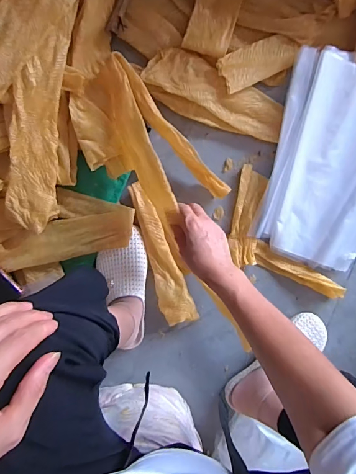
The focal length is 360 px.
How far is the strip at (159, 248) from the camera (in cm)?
67.4
